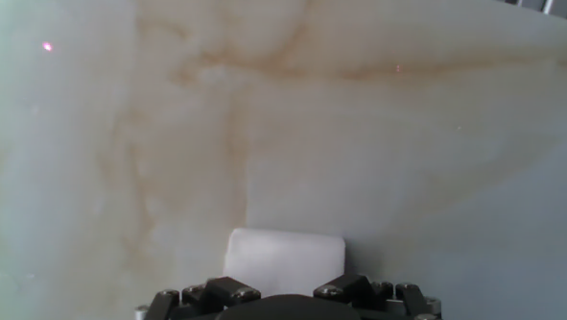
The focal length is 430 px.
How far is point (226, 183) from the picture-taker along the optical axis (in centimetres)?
27.9

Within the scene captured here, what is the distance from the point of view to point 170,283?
27.9 cm

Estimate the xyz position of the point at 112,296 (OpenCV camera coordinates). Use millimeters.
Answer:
(-109, 87, 280)

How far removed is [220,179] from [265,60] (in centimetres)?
8.2

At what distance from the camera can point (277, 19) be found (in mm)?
279

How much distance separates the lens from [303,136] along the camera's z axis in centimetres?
27.7

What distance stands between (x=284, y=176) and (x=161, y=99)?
3.66 inches

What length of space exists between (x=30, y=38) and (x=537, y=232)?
34.6cm

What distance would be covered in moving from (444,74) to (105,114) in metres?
0.22

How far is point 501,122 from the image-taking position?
27.2cm

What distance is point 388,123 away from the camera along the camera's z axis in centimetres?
27.5

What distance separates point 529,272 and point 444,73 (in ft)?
0.45

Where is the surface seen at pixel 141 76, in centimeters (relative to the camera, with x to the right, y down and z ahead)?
(-9.1, -5.4, 28.2)

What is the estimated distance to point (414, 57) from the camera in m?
0.28

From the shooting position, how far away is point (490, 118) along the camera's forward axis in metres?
0.27

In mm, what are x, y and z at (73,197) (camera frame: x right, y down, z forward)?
(-134, 24, 282)

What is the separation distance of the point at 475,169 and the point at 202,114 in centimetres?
17.7

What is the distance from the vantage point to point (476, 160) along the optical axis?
273mm
